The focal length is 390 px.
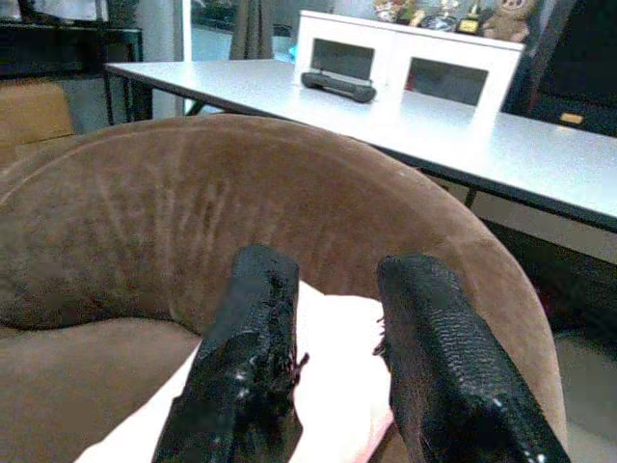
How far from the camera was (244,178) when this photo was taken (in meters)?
0.568

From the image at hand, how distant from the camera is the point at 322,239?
50.0cm

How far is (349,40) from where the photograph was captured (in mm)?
1171

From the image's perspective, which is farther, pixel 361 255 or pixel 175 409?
pixel 361 255

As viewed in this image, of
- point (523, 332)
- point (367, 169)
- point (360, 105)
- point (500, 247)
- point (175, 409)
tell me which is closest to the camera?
point (175, 409)

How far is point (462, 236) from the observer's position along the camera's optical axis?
1.402 ft

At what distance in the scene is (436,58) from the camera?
107.2 cm

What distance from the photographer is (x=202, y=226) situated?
0.582 m

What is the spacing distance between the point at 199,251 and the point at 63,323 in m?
0.251

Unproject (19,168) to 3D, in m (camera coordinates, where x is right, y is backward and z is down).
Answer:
(-0.427, -0.575, -0.091)

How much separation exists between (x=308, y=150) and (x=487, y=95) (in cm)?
72.6

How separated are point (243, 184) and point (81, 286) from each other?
11.86 inches

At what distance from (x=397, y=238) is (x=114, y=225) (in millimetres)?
422

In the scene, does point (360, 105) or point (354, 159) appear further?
point (360, 105)

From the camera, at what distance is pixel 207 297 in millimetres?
592

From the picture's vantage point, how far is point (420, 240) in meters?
0.436

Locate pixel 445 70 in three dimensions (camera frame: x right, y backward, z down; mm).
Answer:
(377, -1071, -436)

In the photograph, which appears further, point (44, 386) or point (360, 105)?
point (360, 105)

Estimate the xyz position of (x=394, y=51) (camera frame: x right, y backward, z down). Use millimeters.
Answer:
(247, -1120, -512)

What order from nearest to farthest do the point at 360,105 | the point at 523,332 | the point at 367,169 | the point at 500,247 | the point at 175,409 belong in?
the point at 175,409 < the point at 523,332 < the point at 500,247 < the point at 367,169 < the point at 360,105

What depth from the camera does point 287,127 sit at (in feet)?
1.946

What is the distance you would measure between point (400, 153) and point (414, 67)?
64.8 cm

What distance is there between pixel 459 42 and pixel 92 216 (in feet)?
3.212
